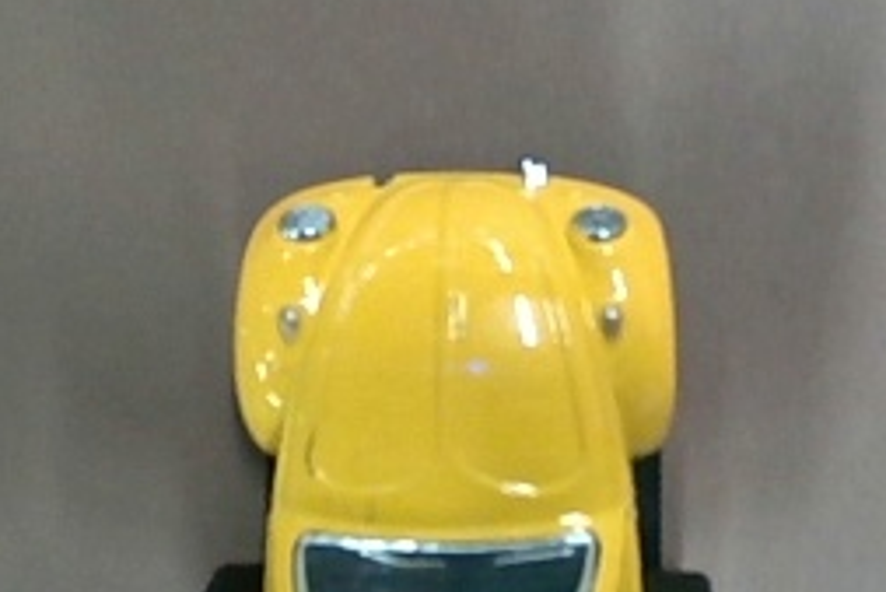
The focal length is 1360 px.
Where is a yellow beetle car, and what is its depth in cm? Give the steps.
Location: (453, 331)
Opposite edges: (267, 576), (642, 576)
Size in pixels = 642 - 267 = 375 px
Physical size ≈ 3.7 cm
Depth = focal length * physical size / size in pixels = 1360 * 3.7 / 375 = 13.4 cm
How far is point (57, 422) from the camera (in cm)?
16.1
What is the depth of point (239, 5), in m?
0.16
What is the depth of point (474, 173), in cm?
14.6
